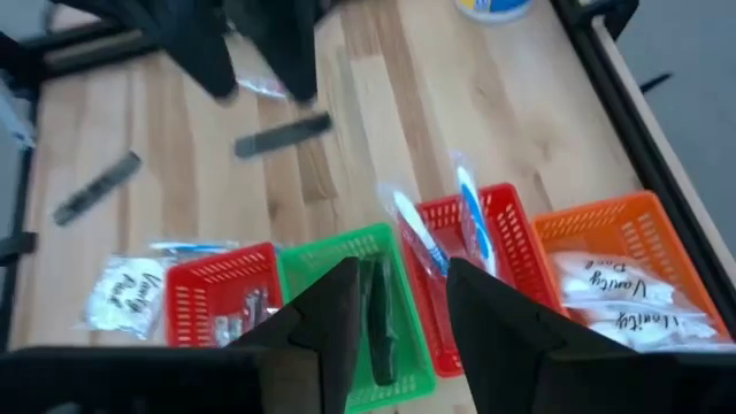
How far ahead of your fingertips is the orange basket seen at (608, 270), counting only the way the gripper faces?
17.5 cm
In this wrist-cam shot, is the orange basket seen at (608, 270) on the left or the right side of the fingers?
right
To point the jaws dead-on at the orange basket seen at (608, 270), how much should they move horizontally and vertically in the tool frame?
19.0 cm to the right, then 10.1 cm down
